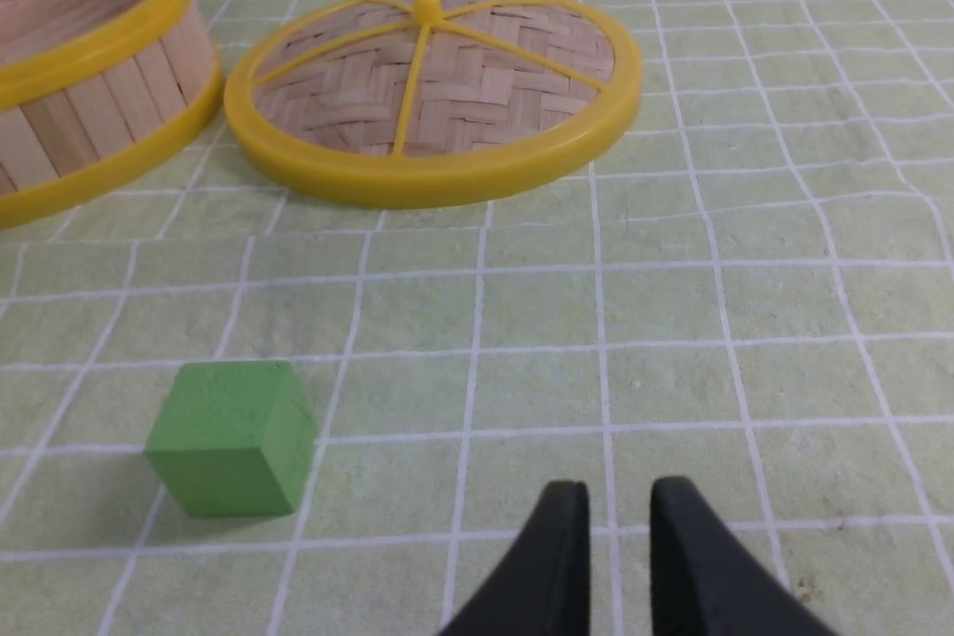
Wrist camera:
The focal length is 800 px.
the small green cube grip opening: 5.0cm
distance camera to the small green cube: 23.1cm
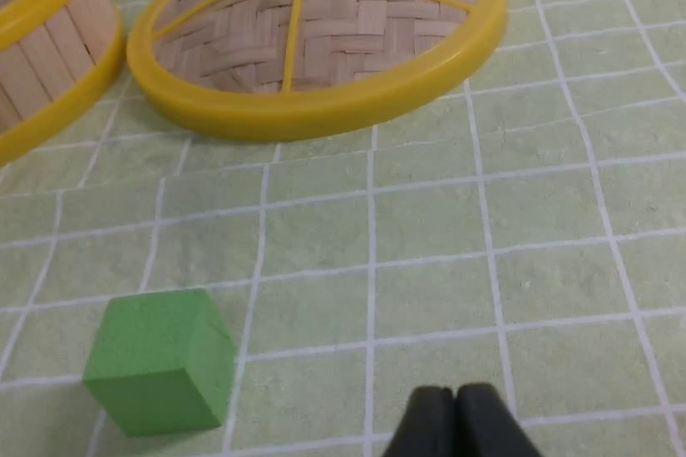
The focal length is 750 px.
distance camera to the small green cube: 23.8cm
